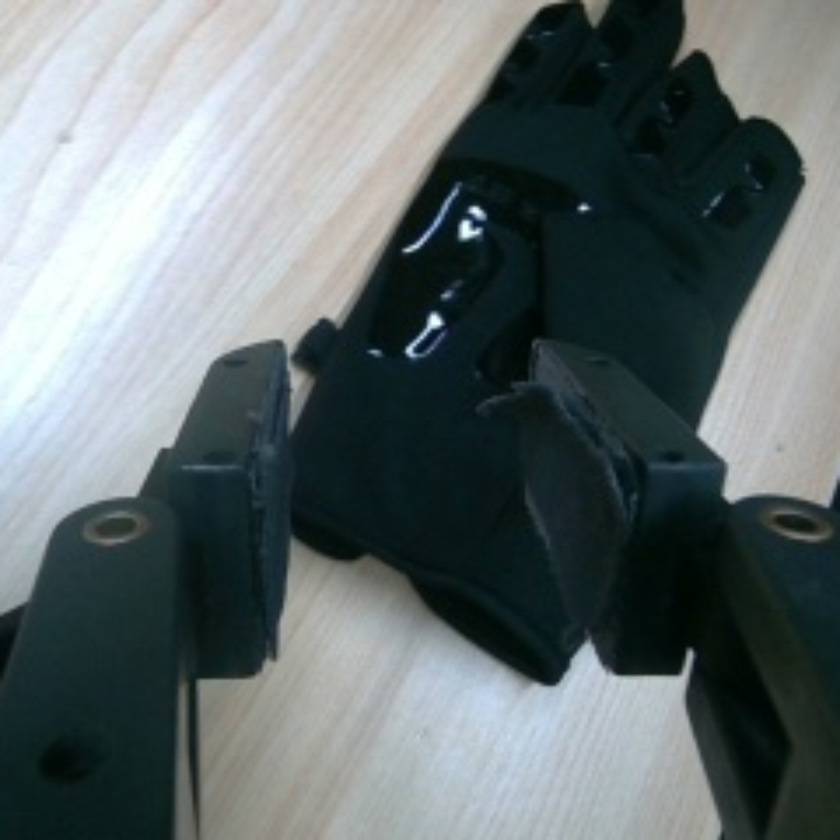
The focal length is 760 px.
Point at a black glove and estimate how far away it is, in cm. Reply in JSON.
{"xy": [589, 225], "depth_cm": 20.8}
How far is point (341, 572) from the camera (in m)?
0.18
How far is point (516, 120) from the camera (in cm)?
21.7
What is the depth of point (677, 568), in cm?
8.1
